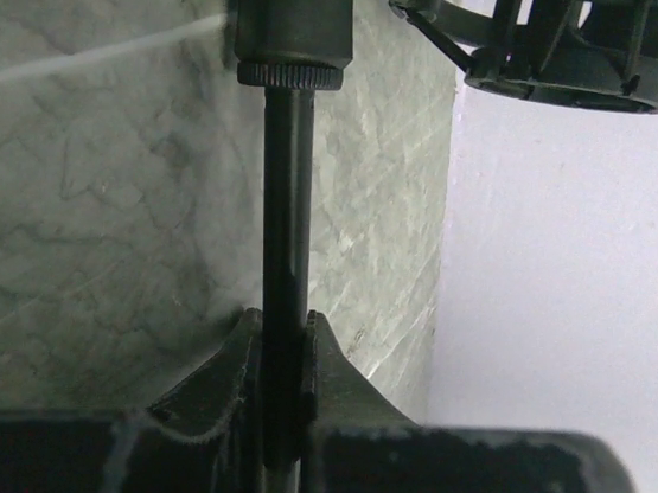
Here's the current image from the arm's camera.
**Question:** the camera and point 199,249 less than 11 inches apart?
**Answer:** yep

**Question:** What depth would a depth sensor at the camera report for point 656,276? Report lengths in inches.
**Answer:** about 13.0 inches

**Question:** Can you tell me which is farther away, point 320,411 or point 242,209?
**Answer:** point 242,209

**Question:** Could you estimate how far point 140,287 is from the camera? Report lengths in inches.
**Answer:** about 4.0 inches

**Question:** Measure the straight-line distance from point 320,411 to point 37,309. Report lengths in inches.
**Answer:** about 1.9 inches

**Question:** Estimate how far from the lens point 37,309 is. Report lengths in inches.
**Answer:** about 3.2 inches

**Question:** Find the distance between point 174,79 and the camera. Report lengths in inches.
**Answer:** about 3.7 inches

